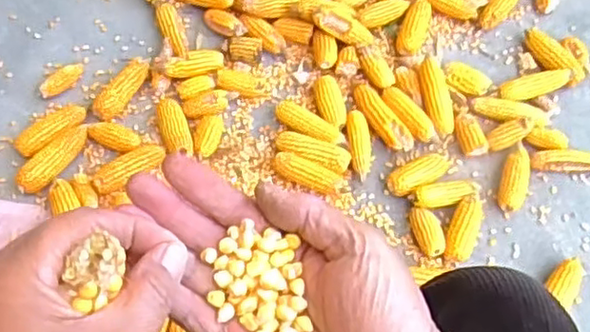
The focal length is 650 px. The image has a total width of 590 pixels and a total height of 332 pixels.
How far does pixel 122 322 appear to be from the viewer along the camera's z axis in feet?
0.814

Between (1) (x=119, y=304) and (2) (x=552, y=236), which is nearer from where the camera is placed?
(1) (x=119, y=304)

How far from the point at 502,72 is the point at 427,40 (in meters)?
0.150

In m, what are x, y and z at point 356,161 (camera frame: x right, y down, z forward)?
(0.102, -0.007, 1.119)

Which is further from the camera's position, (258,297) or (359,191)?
(359,191)

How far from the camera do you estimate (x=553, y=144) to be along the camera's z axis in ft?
3.783

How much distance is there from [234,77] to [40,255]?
3.045ft

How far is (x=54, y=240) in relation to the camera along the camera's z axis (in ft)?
0.825

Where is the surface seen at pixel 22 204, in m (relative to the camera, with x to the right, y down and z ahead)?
(-0.446, 0.062, 1.028)

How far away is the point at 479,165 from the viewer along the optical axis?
1.146 meters

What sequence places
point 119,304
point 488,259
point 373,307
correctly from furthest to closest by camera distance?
1. point 488,259
2. point 373,307
3. point 119,304

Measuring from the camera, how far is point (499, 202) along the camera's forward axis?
3.659 feet

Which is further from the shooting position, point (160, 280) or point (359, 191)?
point (359, 191)

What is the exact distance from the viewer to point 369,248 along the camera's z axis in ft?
0.985

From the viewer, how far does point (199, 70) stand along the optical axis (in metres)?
1.136

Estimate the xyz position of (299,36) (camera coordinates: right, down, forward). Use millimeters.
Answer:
(5, -237, 1211)

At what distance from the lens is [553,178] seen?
1151 mm

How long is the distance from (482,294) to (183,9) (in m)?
0.899

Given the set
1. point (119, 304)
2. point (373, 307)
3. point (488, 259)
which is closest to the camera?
point (119, 304)

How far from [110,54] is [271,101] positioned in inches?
12.37

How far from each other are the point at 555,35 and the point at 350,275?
1170mm

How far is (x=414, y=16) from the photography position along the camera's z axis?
48.61 inches

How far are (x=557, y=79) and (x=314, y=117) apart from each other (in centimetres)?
43.4
